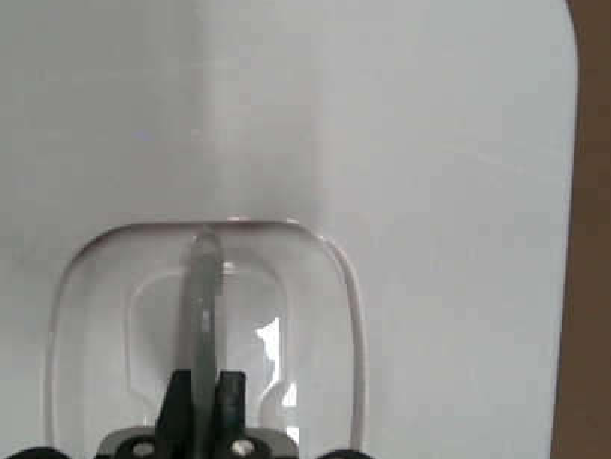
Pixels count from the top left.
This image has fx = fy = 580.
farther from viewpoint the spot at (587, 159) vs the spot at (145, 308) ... The spot at (587, 159)
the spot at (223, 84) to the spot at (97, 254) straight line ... 6 cm
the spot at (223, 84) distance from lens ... 16 cm
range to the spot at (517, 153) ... 18 cm
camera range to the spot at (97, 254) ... 16 cm
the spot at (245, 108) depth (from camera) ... 16 cm
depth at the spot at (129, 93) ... 15 cm
